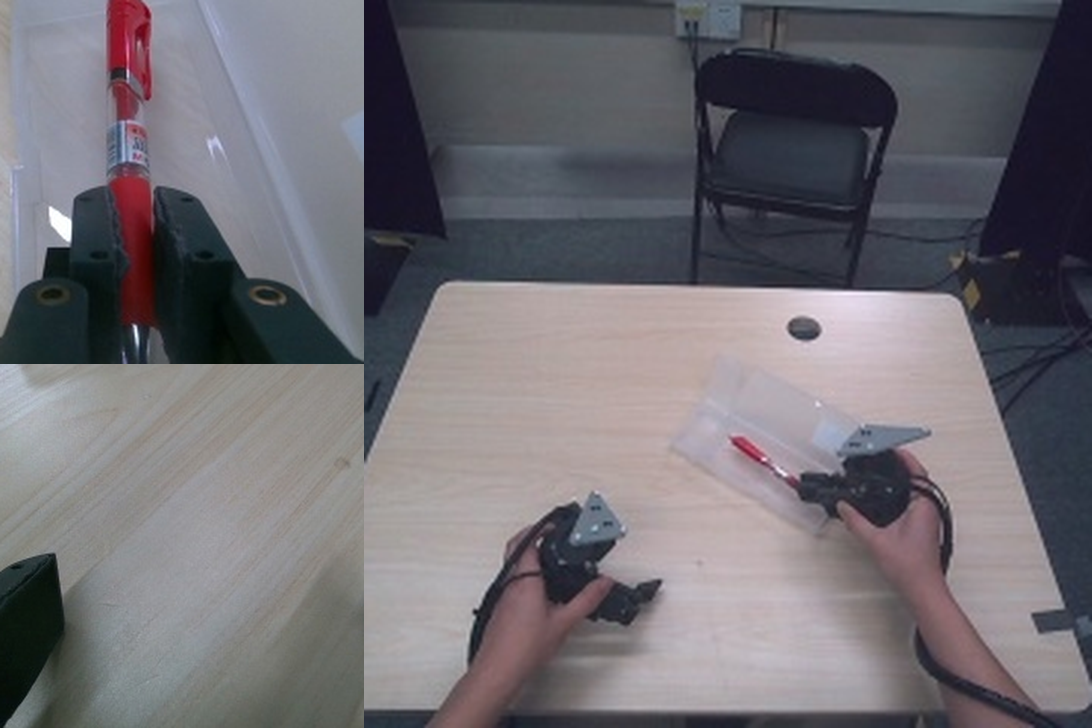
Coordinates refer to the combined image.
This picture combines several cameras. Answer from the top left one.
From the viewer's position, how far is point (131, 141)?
4.21 inches

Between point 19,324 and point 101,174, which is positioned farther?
point 101,174

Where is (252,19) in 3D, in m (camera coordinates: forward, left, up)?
(0.199, -0.028, 0.068)

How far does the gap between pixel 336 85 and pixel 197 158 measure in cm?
6.2

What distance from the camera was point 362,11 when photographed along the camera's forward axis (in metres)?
0.204

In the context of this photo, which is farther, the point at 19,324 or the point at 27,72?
the point at 27,72

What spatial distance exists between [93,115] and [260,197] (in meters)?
0.066

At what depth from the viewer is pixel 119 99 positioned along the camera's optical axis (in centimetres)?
11.8

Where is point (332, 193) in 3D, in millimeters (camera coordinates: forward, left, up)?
(150, -45, -4)

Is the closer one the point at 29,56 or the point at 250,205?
the point at 250,205

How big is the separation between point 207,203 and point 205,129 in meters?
0.031

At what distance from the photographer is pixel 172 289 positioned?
81 millimetres

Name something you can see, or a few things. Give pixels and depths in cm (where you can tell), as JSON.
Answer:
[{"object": "open clear plastic case", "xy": [264, 137]}, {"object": "red pen", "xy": [129, 115], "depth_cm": 11.4}]

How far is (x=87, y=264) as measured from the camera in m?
0.073

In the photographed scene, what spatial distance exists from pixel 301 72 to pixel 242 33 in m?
0.031

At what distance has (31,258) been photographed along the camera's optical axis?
129mm

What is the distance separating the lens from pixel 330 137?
0.163 meters

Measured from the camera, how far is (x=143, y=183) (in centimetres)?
10.1
